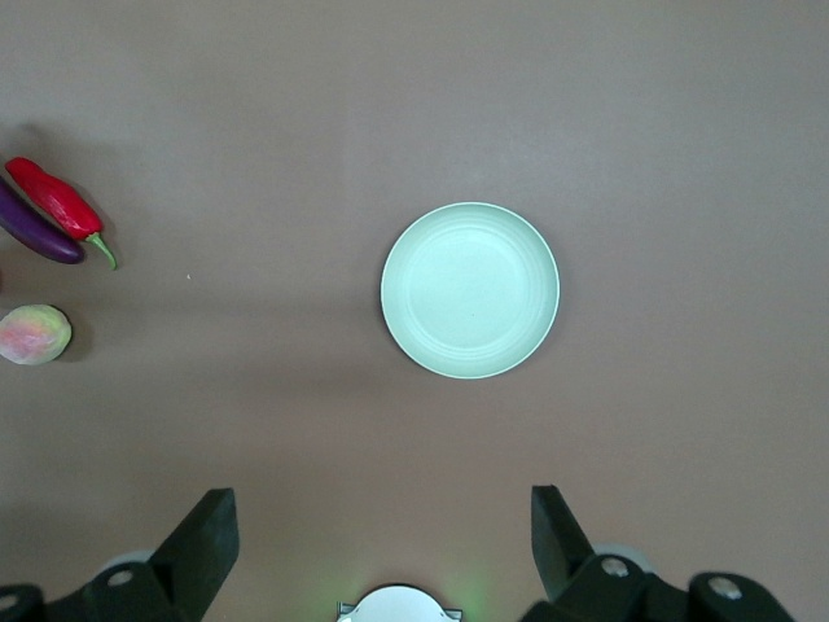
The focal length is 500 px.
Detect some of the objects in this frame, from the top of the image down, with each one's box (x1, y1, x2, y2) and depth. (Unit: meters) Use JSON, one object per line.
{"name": "red chili pepper", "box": [5, 157, 117, 270], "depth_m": 0.611}
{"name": "purple eggplant", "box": [0, 178, 84, 264], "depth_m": 0.608}
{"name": "mint green plate", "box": [381, 202, 560, 380], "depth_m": 0.650}

